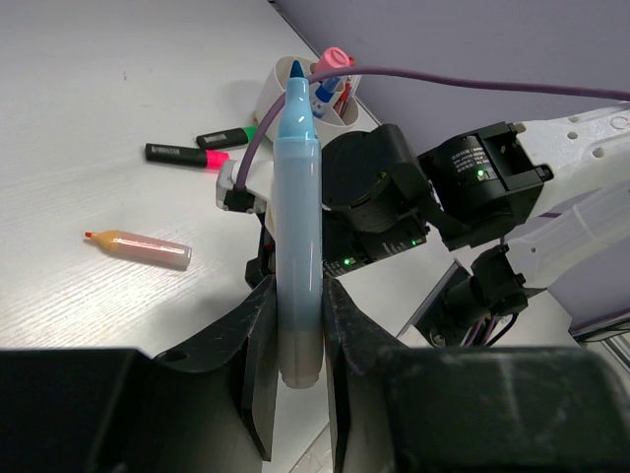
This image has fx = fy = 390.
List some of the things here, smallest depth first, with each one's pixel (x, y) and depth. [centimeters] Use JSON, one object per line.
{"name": "orange marker", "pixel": [177, 255], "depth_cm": 41.0}
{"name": "pink marker", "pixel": [156, 153], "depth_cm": 46.3}
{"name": "blue marker", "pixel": [324, 94], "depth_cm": 51.6}
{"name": "pink marker", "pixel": [332, 57], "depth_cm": 52.9}
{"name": "red pen", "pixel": [340, 105], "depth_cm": 59.7}

